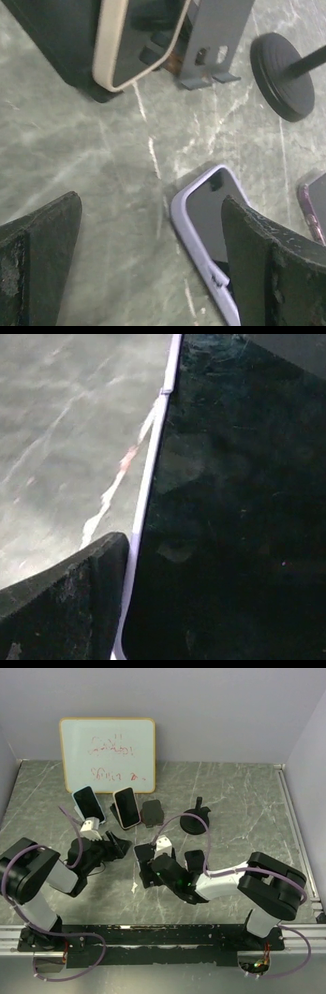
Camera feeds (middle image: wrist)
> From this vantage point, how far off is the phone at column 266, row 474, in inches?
Looks like 5.9 inches.
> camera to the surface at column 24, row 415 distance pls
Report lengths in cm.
19.6 centimeters.
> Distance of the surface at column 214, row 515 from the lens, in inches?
Its depth is about 6.1 inches.
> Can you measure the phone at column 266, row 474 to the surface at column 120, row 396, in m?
It comes to 0.065 meters.
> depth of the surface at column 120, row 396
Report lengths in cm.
Around 18.1 centimeters.
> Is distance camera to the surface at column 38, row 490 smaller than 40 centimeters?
yes
